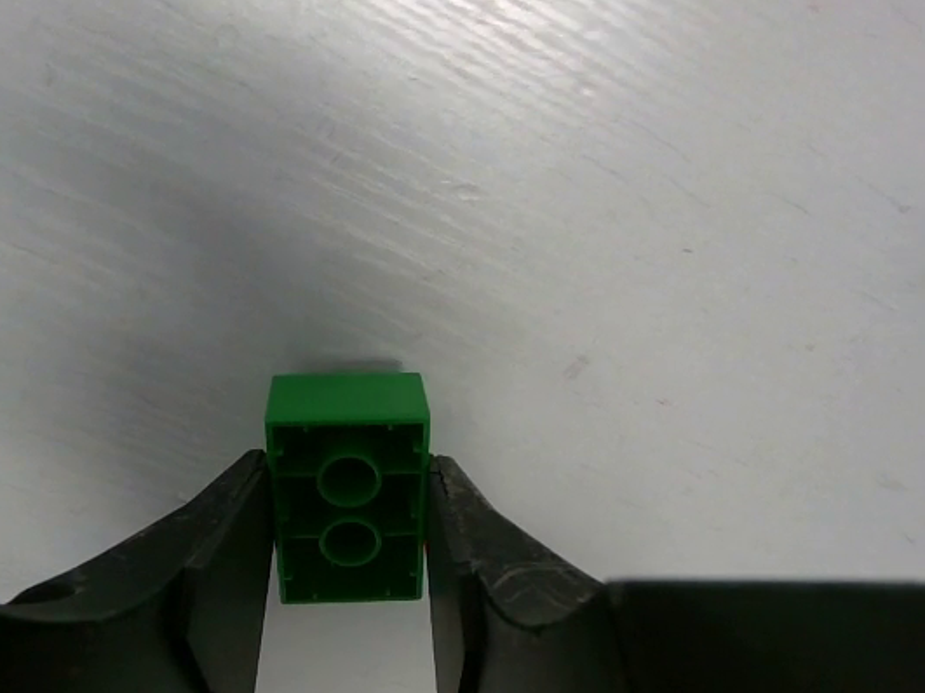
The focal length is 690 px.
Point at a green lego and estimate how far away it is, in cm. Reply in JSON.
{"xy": [347, 434], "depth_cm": 13.6}
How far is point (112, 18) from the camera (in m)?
0.12
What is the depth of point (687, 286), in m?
0.15
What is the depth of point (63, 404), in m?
0.15
